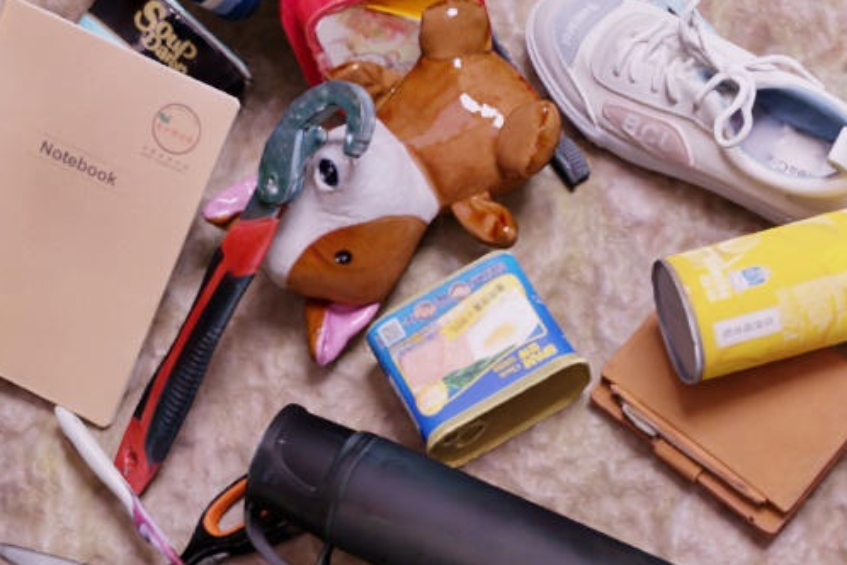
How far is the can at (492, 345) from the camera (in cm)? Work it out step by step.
Endpoints: (401, 402), (553, 314)
True span: about 9.8 cm
Span in pixels = sqrt((553 - 401)^2 + (402 - 314)^2) = 176 px
Focal length: about 1560 px
Distance from the camera = focal length * true span / span in pixels = 1560 * 9.8 / 176 = 86.9 cm
